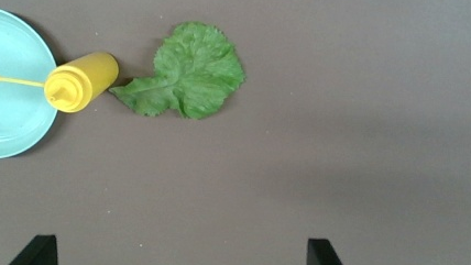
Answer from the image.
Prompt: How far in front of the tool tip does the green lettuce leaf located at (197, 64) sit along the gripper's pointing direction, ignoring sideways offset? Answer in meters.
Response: 0.385

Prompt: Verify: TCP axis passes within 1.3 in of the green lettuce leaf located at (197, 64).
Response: no

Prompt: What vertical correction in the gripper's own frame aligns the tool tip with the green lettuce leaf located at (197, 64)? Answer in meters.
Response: up 0.052

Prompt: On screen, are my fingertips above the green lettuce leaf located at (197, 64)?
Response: no

